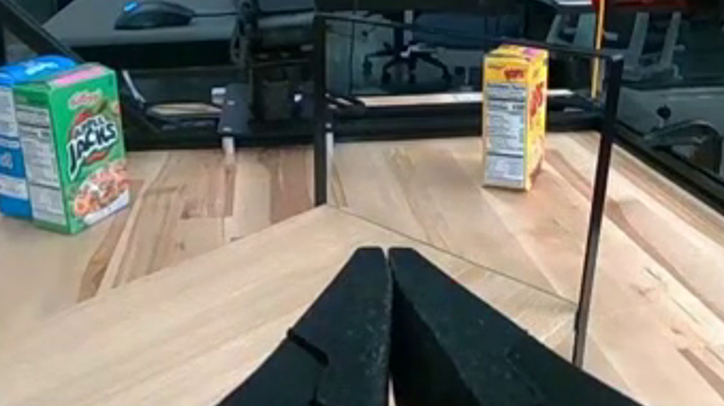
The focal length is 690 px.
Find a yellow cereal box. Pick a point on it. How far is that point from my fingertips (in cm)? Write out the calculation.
Where the fingertips would meet: at (396, 274), depth ≈ 10.9 cm
Yellow cereal box: at (515, 112), depth ≈ 60.6 cm
Forward = object depth - fingertip depth = 60.6 - 10.9 = 49.7 cm
Right of the fingertips ≈ 15.3 cm
Down from the fingertips ≈ -5.8 cm
Distance = sqrt(forward^2 + right^2 + down^2) = sqrt(49.7^2 + 15.3^2 + (-5.8)^2) = 52.3 cm
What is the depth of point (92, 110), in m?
0.555
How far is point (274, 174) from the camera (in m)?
0.680
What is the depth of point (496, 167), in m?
0.633
